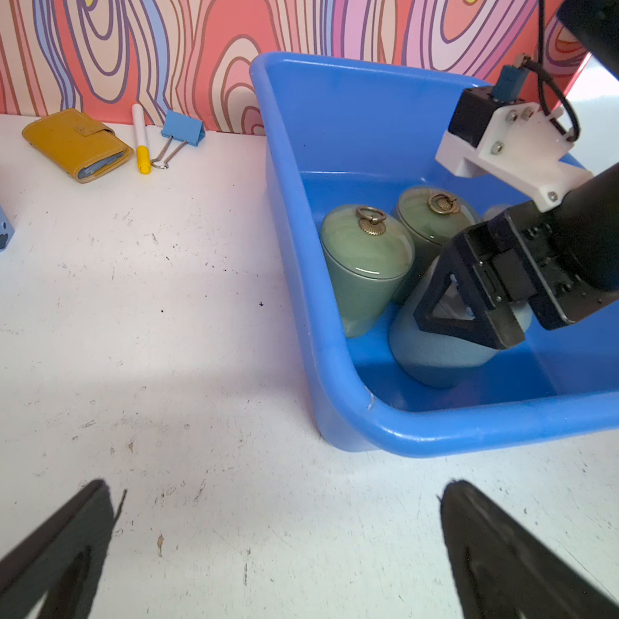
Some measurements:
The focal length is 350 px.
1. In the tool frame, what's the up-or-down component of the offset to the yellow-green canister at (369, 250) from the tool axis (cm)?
up: 0.3cm
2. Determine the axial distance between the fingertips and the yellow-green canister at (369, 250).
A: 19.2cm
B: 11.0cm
A
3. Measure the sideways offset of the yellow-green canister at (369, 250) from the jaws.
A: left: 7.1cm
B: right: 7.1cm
B
